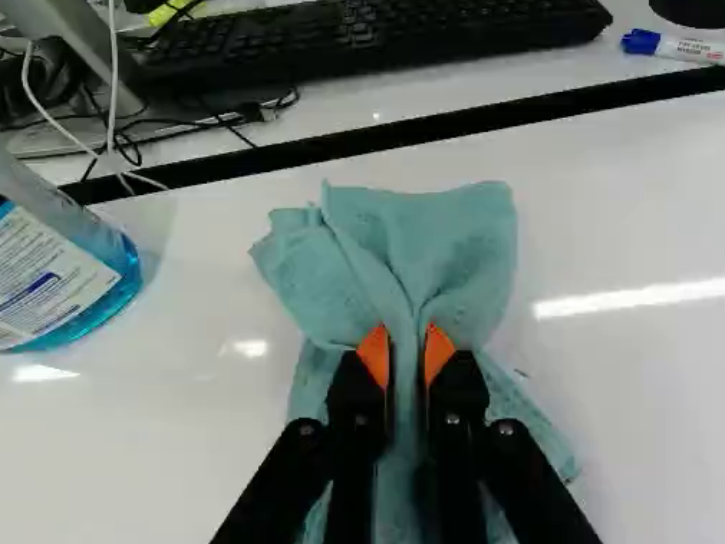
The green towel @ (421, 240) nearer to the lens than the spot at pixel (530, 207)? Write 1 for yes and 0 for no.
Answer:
1
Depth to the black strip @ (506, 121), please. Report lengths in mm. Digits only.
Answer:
293
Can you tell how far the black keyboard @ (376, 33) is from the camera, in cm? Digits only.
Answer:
32.1
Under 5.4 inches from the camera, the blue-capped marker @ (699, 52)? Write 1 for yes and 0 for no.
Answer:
0
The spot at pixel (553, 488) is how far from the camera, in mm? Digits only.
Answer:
94
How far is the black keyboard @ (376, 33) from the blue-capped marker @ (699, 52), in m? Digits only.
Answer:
0.280
